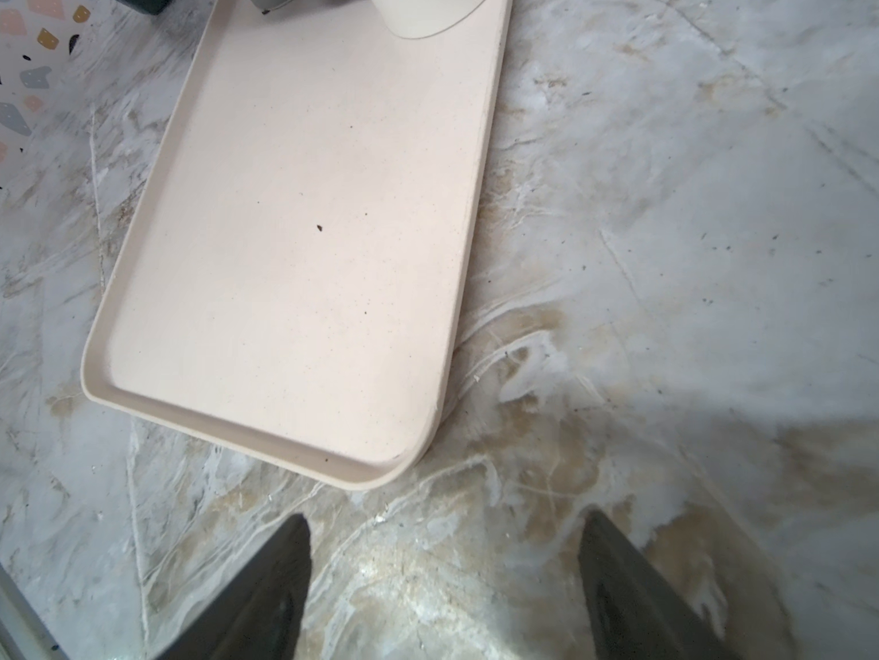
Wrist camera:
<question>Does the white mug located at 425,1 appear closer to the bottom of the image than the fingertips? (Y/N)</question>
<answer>N.</answer>
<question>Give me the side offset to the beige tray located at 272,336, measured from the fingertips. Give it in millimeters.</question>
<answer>Something like 95 millimeters to the left.</answer>
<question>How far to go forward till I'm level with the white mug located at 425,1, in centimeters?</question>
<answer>About 19 centimeters.</answer>
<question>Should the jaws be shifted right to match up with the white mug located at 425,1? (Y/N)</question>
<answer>N</answer>
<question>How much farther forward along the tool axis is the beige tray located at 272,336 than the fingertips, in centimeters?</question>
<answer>12 centimeters along the approach axis.</answer>
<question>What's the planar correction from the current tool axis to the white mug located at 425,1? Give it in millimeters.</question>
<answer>Go 13 millimeters to the left and 134 millimeters up.</answer>
